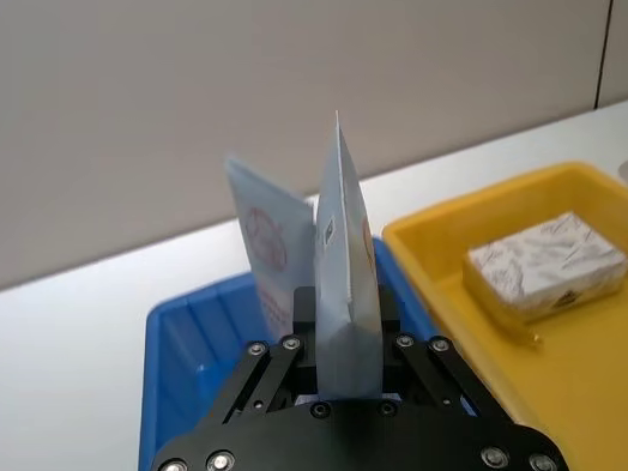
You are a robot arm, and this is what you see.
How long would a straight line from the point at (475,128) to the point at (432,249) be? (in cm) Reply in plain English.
Looks like 24.8 centimetres.
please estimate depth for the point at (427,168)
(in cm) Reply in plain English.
53.9 centimetres from the camera.
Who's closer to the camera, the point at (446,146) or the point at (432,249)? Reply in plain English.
It looks like the point at (432,249) is nearer.
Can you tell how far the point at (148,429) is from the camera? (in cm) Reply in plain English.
I'd estimate 26.0 centimetres.
